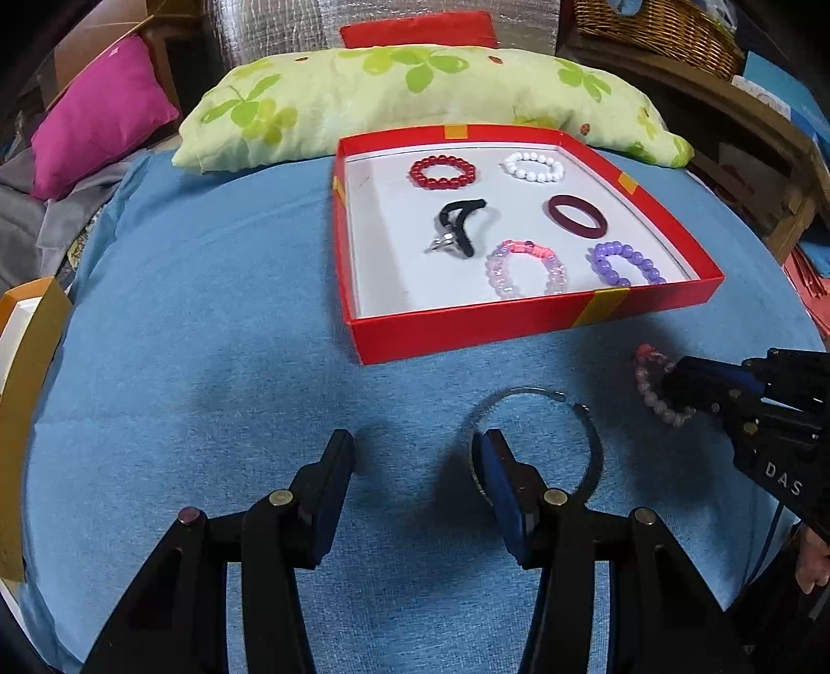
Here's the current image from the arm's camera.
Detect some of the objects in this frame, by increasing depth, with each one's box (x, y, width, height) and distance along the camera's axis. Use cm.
- red box lid: [333, 124, 391, 240]; 13.5 cm
- purple beaded bracelet: [592, 241, 75, 46]; 18.2 cm
- black hair tie: [430, 199, 57, 59]; 18.3 cm
- maroon bangle: [548, 194, 60, 45]; 19.7 cm
- red beaded bracelet: [409, 155, 67, 34]; 23.4 cm
- white beaded bracelet: [503, 151, 61, 32]; 25.1 cm

